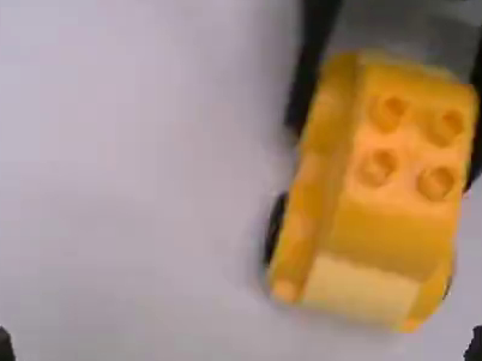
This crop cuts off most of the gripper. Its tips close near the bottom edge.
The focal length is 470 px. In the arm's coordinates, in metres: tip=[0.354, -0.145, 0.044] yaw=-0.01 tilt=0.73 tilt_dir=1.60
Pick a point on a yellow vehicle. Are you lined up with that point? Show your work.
Yellow vehicle: pixel (360, 246)
Spot straight below the gripper: (250, 337)
Offset right in the image ≈ 0.033 m
Offset up in the image ≈ 0.027 m
Image right, in the arm's axes = (cos(yaw), sin(yaw)) = (cos(-0.01), sin(-0.01)) = (1.000, -0.010)
Image up, in the arm's axes = (-sin(yaw), cos(yaw)) = (0.010, 1.000)
Move = offset right × image right + offset up × image up = 0.033 × (1.000, -0.010) + 0.027 × (0.010, 1.000) = (0.033, 0.027) m
Goal = tip + move = (0.354, -0.145) + (0.033, 0.027) = (0.387, -0.118) m
Length of the move = √(0.033² + 0.027²) = 0.043 m
Lined up (within 0.02 m)? 0.043 ≥ 0.02, so no
